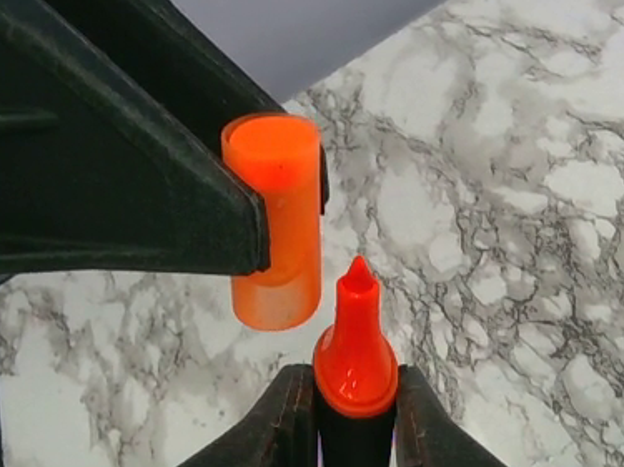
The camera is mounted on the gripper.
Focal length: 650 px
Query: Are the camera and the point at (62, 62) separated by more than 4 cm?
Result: Yes.
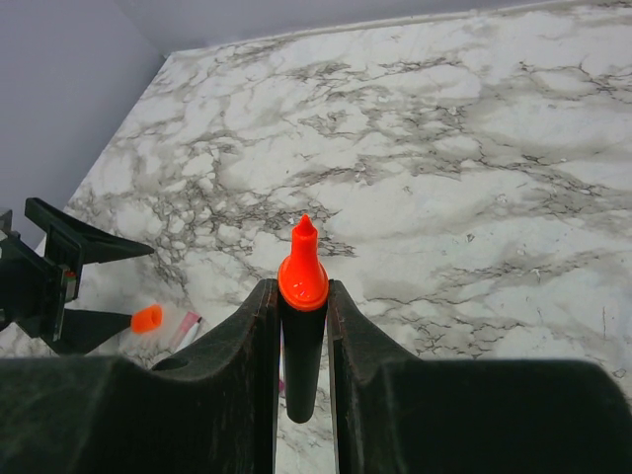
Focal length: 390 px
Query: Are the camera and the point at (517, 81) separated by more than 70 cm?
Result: No.
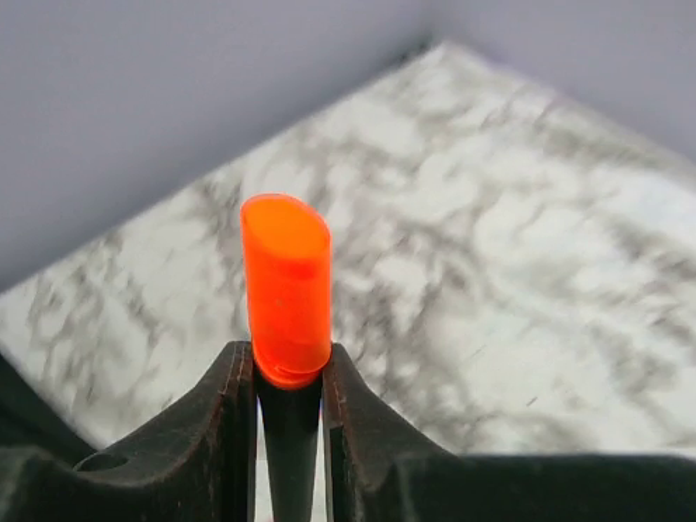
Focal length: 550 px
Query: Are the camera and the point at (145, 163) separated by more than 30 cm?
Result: Yes.
